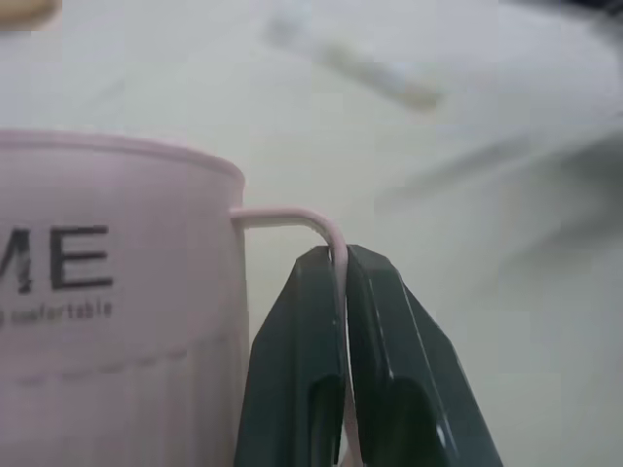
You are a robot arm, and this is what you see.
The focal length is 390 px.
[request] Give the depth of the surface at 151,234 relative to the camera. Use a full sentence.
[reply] From the viewpoint of this photo, the surface at 151,234 is 7.9 cm away.
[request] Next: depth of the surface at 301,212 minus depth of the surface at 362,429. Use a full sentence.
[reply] Behind the surface at 362,429, at a greater camera distance, sits the surface at 301,212, by 3.3 cm.
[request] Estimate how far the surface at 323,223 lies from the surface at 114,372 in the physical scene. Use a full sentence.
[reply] Between the surface at 114,372 and the surface at 323,223, the distance is 5.4 cm.
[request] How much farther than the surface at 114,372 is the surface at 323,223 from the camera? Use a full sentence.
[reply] Subtracting the depth of the surface at 114,372 from that of the surface at 323,223 gives 2.1 cm.
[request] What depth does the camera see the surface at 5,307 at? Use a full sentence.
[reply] The surface at 5,307 is at a depth of 6.4 cm.
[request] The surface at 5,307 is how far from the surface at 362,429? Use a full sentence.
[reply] The surface at 362,429 and the surface at 5,307 sit about 6.4 cm from each other.
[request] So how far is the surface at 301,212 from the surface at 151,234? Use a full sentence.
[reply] The real-world distance between the surface at 301,212 and the surface at 151,234 is approximately 3.6 cm.
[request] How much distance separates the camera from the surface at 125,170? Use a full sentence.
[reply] The surface at 125,170 has a depth from the camera of 8.1 cm.
